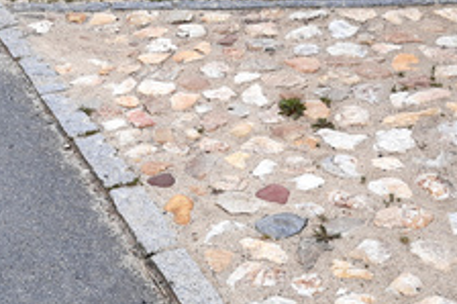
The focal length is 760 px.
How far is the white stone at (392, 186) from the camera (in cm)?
443.4
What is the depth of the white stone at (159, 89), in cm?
558.6
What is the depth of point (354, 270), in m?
3.814
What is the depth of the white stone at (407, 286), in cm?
370.5
